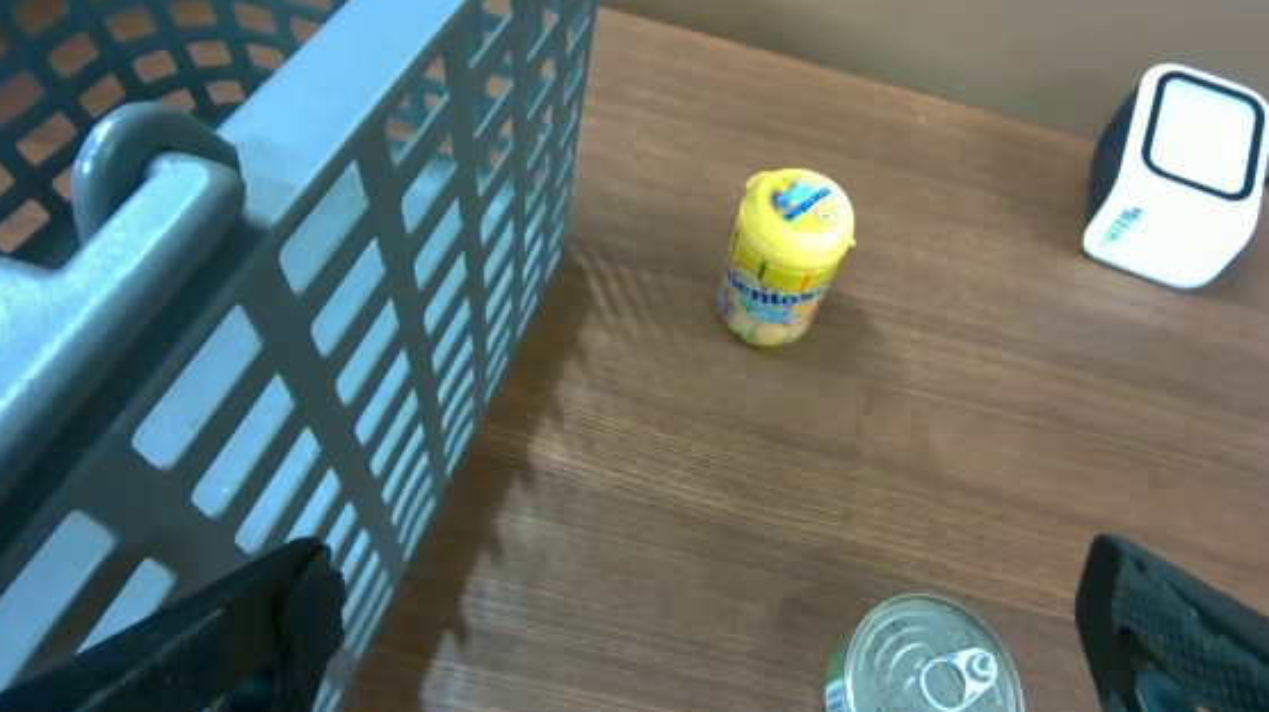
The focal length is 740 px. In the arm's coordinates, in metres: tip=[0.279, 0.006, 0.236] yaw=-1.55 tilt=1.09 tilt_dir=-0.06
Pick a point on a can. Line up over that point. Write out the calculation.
Can: at (920, 672)
Where the gripper would land: below the picture
Error right in the picture ≈ 0.121 m
Error up in the picture ≈ 0.032 m
Picture right, in the arm's axes = (cos(yaw), sin(yaw)) = (cos(-1.55), sin(-1.55)) = (0.021, -1.000)
Picture up, in the arm's axes = (-sin(yaw), cos(yaw)) = (1.000, 0.021)
Move = error right × picture right + error up × picture up = 0.121 × (0.021, -1.000) + 0.032 × (1.000, 0.021) = (0.035, -0.120) m
Target = tip + move = (0.279, 0.006) + (0.035, -0.120) = (0.314, -0.114) m
Distance to move = √(0.035² + (-0.120)²) = 0.125 m
Lined up to begin with (within 0.02 m)? 0.125 ≥ 0.02, so no
